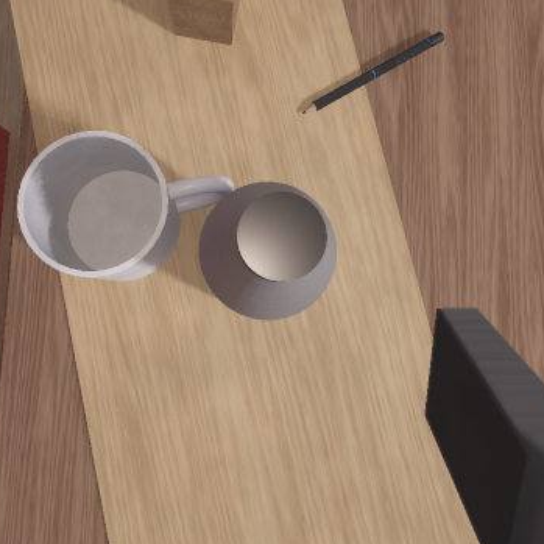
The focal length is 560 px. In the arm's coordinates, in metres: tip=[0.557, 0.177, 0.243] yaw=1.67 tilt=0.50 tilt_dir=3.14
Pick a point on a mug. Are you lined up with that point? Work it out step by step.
Mug: at (106, 206)
Going straight down, the gripper lands at: (201, 312)
Gap right in the picture ≈ -0.063 m
Gap up in the picture ≈ 0.070 m
Picture right, in the arm's axes = (cos(yaw), sin(yaw)) = (cos(1.67), sin(1.67)) = (-0.099, 0.995)
Picture up, in the arm's axes = (-sin(yaw), cos(yaw)) = (-0.995, -0.099)
Move = gap right * picture right + gap up * picture up = -0.063 * (-0.099, 0.995) + 0.070 * (-0.995, -0.099) = (-0.063, -0.070) m
Goal = tip + move = (0.557, 0.177) + (-0.063, -0.070) = (0.494, 0.107) m
Distance to move = sqrt((-0.063)^2 + (-0.070)^2) = 0.094 m
Lined up (within 0.02 m)? 0.094 >= 0.02, so no
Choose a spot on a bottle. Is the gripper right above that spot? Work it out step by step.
Bottle: at (268, 248)
Going straight down, the gripper lands at: (201, 312)
Gap right in the picture ≈ 0.029 m
Gap up in the picture ≈ 0.026 m
Picture right, in the arm's axes = (cos(yaw), sin(yaw)) = (cos(1.67), sin(1.67)) = (-0.099, 0.995)
Picture up, in the arm's axes = (-sin(yaw), cos(yaw)) = (-0.995, -0.099)
Move = gap right * picture right + gap up * picture up = 0.029 * (-0.099, 0.995) + 0.026 * (-0.995, -0.099) = (-0.029, 0.026) m
Goal = tip + move = (0.557, 0.177) + (-0.029, 0.026) = (0.528, 0.203) m
Distance to move = sqrt((-0.029)^2 + 0.026^2) = 0.039 m
Lined up (within 0.02 m)? 0.039 >= 0.02, so no
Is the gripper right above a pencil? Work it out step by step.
Pencil: at (374, 72)
Going straight down, the gripper lands at: (201, 312)
Gap right in the picture ≈ 0.121 m
Gap up in the picture ≈ 0.164 m
Picture right, in the arm's axes = (cos(yaw), sin(yaw)) = (cos(1.67), sin(1.67)) = (-0.099, 0.995)
Picture up, in the arm's axes = (-sin(yaw), cos(yaw)) = (-0.995, -0.099)
Move = gap right * picture right + gap up * picture up = 0.121 * (-0.099, 0.995) + 0.164 * (-0.995, -0.099) = (-0.175, 0.104) m
Goal = tip + move = (0.557, 0.177) + (-0.175, 0.104) = (0.382, 0.281) m
Distance to move = sqrt((-0.175)^2 + 0.104^2) = 0.204 m
Lined up (within 0.02 m)? 0.204 >= 0.02, so no
